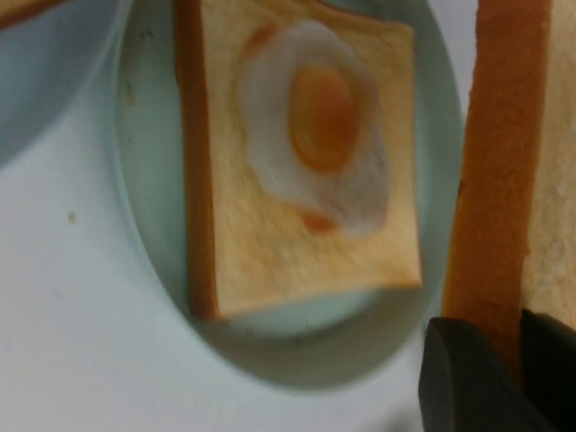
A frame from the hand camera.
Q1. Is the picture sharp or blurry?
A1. It is rather blurry, with the plate and the food on it out of focus.

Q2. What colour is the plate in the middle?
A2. Pale green

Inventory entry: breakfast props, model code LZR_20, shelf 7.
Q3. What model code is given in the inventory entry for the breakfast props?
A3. The model code given is LZR_20.

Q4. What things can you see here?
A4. Slices of bread, a fried egg, plates, a dark gripper and a white surface

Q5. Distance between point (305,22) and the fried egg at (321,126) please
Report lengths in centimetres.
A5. ~3.9 centimetres

